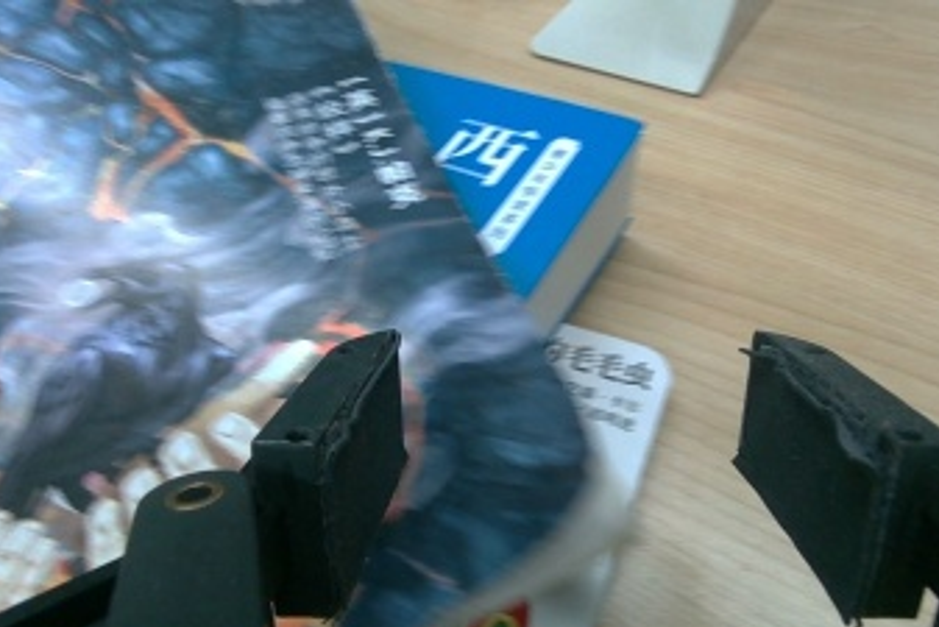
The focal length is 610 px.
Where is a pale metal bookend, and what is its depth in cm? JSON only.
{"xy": [656, 43], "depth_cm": 26.3}
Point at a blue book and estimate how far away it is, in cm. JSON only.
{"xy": [533, 151], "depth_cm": 16.6}
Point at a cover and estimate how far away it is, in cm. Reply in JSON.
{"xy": [196, 215], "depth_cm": 14.6}
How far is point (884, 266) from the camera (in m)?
0.187
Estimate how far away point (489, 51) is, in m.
0.278
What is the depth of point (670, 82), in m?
0.247
